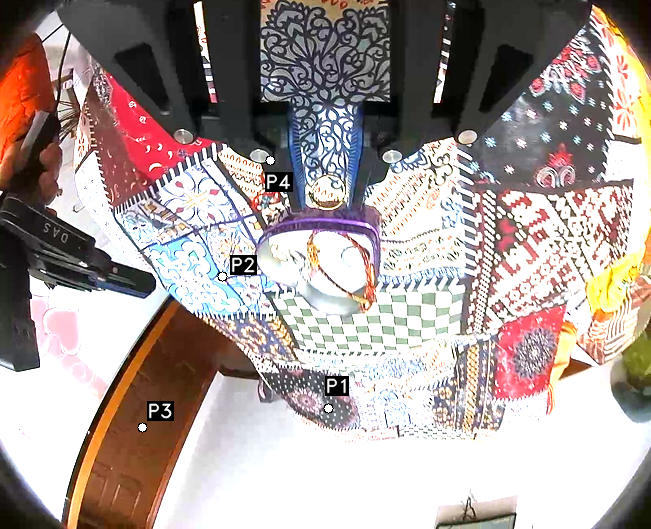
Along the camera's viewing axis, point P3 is 115.9 centimetres out.
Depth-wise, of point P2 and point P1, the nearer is point P2.
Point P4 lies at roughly 8.3 centimetres from the camera.
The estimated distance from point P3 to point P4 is 207.1 centimetres.
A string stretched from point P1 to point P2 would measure 53.4 centimetres.
